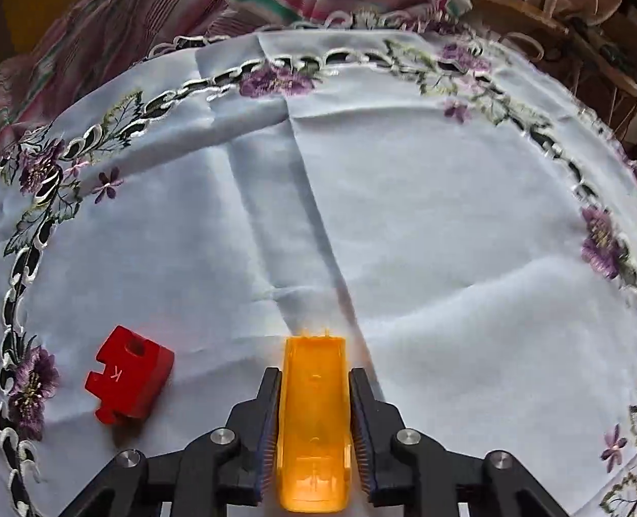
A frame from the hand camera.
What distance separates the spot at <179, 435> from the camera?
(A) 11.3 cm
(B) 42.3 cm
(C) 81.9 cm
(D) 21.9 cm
(A) 11.3 cm
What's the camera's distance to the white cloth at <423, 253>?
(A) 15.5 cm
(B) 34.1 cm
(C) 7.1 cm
(A) 15.5 cm
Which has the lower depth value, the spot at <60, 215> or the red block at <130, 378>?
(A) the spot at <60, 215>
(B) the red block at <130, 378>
(B) the red block at <130, 378>
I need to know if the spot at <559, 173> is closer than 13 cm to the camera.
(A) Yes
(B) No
(B) No
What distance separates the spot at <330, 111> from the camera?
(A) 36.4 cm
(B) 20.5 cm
(B) 20.5 cm
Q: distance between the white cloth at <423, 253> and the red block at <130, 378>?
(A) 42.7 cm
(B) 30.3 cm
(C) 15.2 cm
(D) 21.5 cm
(C) 15.2 cm
